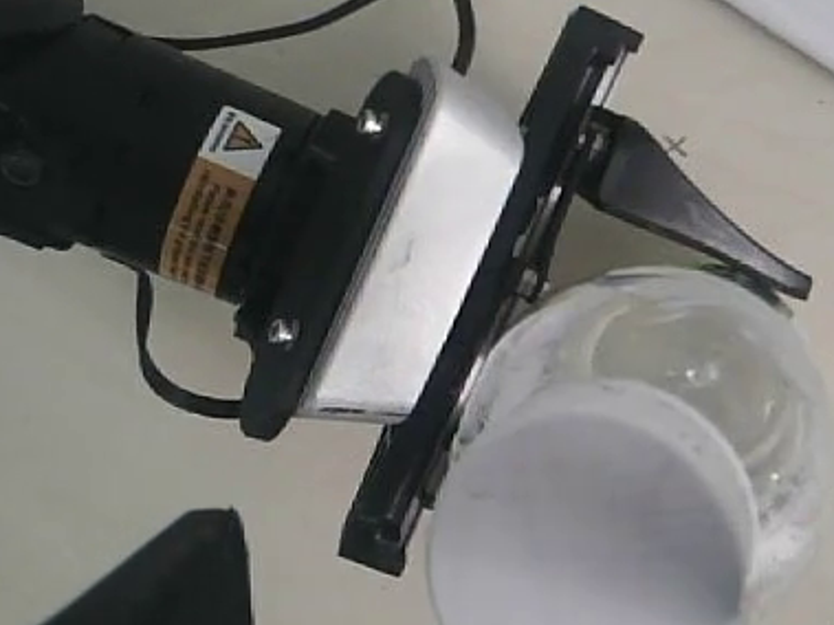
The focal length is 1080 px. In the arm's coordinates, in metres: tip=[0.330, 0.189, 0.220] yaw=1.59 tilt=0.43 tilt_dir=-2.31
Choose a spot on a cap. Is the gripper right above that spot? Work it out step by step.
Cap: pixel (593, 566)
Going straight down, the gripper lands at: (573, 571)
Gap right in the picture ≈ 0.002 m
Gap up in the picture ≈ 0.001 m
Picture right, in the arm's axes = (cos(yaw), sin(yaw)) = (cos(1.59), sin(1.59)) = (-0.019, 1.000)
Picture up, in the arm's axes = (-sin(yaw), cos(yaw)) = (-1.000, -0.019)
Move = gap right * picture right + gap up * picture up = 0.002 * (-0.019, 1.000) + 0.001 * (-1.000, -0.019) = (-0.001, 0.002) m
Goal = tip + move = (0.330, 0.189) + (-0.001, 0.002) = (0.329, 0.191) m
Distance to move = sqrt((-0.001)^2 + 0.002^2) = 0.002 m
Lined up (within 0.02 m)? 0.002 < 0.02, so yes
